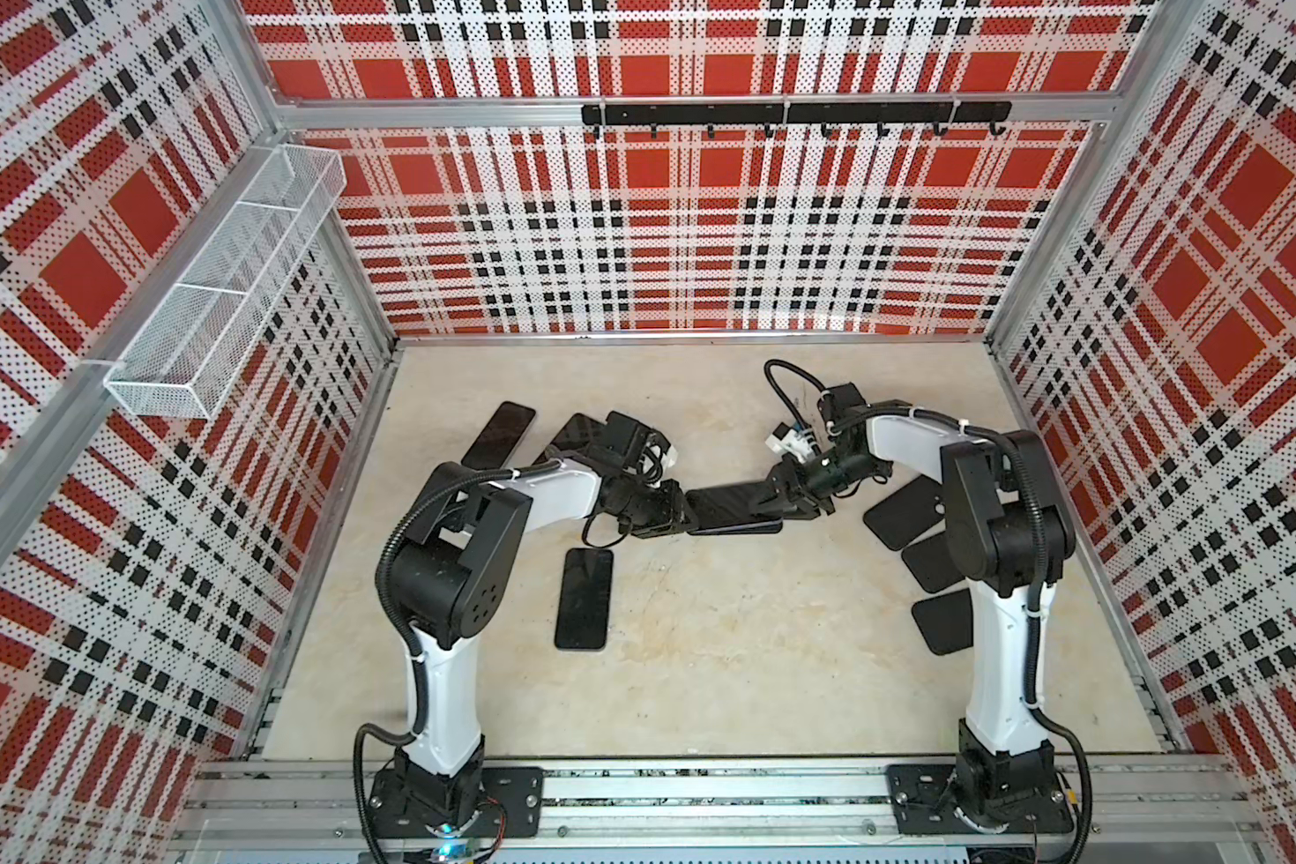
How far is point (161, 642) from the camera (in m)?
0.721
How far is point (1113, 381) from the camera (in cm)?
96.4
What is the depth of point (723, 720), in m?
0.813
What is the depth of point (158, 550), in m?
0.723
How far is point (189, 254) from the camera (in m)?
0.737
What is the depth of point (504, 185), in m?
1.032
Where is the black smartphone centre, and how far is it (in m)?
(582, 623), 0.883 m
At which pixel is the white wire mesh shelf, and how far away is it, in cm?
(182, 362), 69.2 cm
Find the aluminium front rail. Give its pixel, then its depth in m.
(670, 826), 0.741 m
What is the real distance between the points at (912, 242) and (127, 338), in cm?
110.4
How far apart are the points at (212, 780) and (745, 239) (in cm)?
107.1
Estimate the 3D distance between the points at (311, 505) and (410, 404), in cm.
23.0
